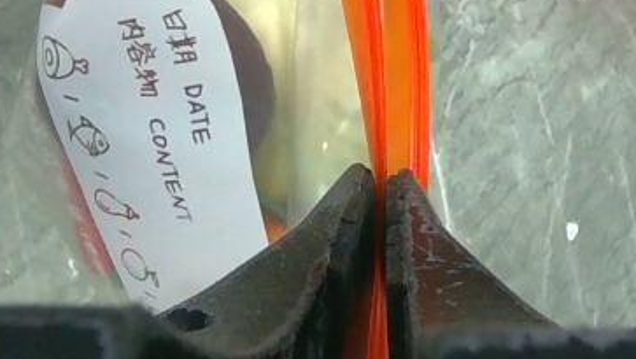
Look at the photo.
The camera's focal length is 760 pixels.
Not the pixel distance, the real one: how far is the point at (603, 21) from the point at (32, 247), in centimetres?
33.1 cm.

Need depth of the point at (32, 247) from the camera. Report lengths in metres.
0.319 m.

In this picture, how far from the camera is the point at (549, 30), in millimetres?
420 mm.

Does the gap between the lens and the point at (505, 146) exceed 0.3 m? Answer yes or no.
Yes.

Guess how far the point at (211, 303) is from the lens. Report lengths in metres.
0.085 m.

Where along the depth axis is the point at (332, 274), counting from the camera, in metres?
0.094 m.

